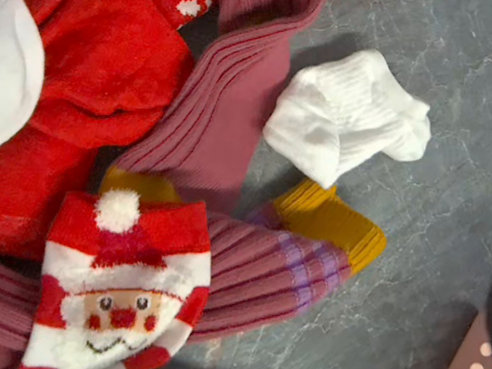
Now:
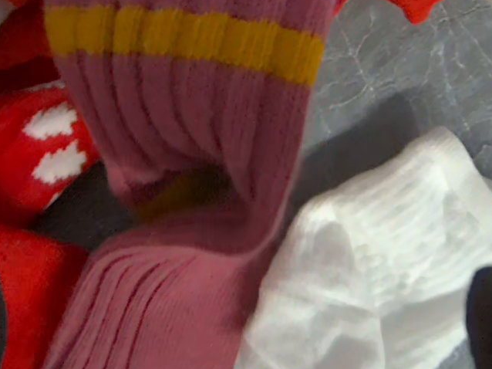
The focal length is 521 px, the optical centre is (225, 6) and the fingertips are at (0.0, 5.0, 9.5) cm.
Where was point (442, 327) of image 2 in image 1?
[368, 140]
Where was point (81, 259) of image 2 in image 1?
[199, 51]
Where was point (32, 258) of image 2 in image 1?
[177, 44]
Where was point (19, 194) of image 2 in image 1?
[171, 14]
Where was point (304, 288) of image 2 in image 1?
[301, 102]
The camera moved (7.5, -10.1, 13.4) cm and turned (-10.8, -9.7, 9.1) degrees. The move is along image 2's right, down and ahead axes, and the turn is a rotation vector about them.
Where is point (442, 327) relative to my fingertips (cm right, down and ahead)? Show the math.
Match in image 1: (368, 140)
Lens distortion: small
Corrected for the turn = (368, 140) rotated by (10.8, 9.7, -9.1) degrees = (476, 12)
Disparity in y = 12 − 327 = -315 px
Pixels from centre = 12 − 6 = 6 px
Depth = (focal length × move down − pixels from centre × move ahead) / disparity = (521 × (-10.1) − 6 × 13.4) / (-315) = (-5262.1 − 80.4) / (-315) = -5342.5 / (-315) = 17.0 cm
Right of the camera ≈ 7.1 cm
Down from the camera ≈ 9.8 cm
From the fingertips = (right, down, depth) − fingertips = (7.1, 9.8, 17.0) − (0.0, 5.0, 9.5) = (7.1, 4.8, 7.5) cm
Would closing now pinch that exact spot? no
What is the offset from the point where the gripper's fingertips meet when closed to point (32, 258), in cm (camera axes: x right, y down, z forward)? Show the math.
Match in image 1: (177, 44)
Lens distortion: small
Corrected for the turn = (177, 44) rotated by (10.8, 9.7, -9.1) degrees = (264, -54)
Disparity in y = -54 − 258 = -312 px
Pixels from centre = -54 − 6 = -60 px
Depth = (focal length × move down − pixels from centre × move ahead) / disparity = (521 × (-10.1) − (-60) × 13.4) / (-312) = (-5262.1 − (-804)) / (-312) = -4458.1 / (-312) = 14.3 cm
Right of the camera ≈ -5.3 cm
Down from the camera ≈ 6.5 cm
From the fingertips = (right, down, depth) − fingertips = (-5.3, 6.5, 14.3) − (0.0, 5.0, 9.5) = (-5.3, 1.5, 4.8) cm
Would closing now pinch that exact spot? no
